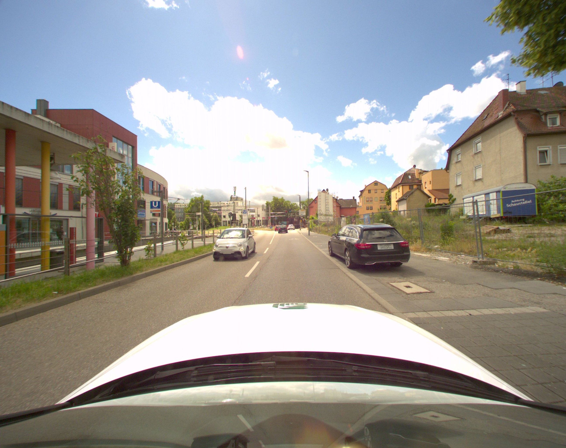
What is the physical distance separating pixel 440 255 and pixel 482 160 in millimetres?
22190

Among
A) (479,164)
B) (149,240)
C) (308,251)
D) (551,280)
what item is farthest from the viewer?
(479,164)

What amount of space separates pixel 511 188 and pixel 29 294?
25813 millimetres

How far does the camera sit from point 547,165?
17825 millimetres

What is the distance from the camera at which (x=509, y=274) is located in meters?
5.21

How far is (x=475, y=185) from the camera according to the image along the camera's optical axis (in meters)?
24.0

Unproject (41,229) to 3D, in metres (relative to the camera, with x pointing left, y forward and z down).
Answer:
(9.16, 7.89, 0.26)

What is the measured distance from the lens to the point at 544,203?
618 inches

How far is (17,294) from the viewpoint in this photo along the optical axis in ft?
13.5

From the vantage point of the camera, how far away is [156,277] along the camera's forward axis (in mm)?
6405

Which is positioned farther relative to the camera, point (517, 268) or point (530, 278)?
point (517, 268)

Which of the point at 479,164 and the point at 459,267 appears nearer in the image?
the point at 459,267

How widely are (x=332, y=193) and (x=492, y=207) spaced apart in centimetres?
2712

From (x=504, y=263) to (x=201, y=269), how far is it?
9411mm

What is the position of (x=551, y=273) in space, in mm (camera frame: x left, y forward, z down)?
(-5931, 4758, 1117)

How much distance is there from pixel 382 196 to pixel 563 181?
6482 centimetres

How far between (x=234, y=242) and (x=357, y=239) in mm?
5876

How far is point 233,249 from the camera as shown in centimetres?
999

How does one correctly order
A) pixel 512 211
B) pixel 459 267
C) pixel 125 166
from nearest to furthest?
pixel 459 267 < pixel 125 166 < pixel 512 211

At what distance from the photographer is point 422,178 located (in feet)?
187

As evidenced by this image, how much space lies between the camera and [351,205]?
2609 inches

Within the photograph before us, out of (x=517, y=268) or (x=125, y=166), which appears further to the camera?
(x=125, y=166)

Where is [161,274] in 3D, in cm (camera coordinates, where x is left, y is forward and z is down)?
(400, 678, 164)
